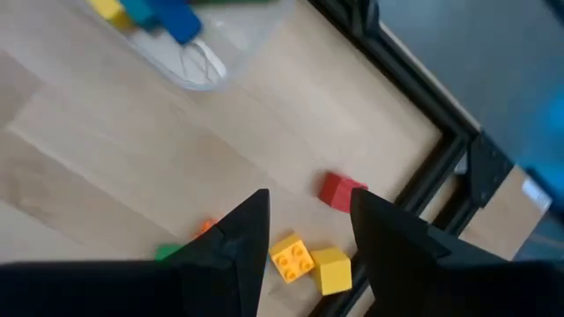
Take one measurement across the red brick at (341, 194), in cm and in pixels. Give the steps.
Actual size ~ 3.1 cm
Edge pixels: (335, 209), (348, 177)
Size in pixels = sqrt((348 - 335)**2 + (209 - 177)**2) = 35 px
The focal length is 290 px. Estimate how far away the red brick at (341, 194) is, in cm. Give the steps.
Distance from the camera = focal length * actual size / size in pixels = 290 * 3.1 / 35 = 25.7 cm
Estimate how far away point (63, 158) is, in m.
0.23
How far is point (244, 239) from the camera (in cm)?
6.8
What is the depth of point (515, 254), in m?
0.36
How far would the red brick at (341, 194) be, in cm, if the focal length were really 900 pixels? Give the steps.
Distance from the camera = focal length * actual size / size in pixels = 900 * 3.1 / 35 = 79.7 cm
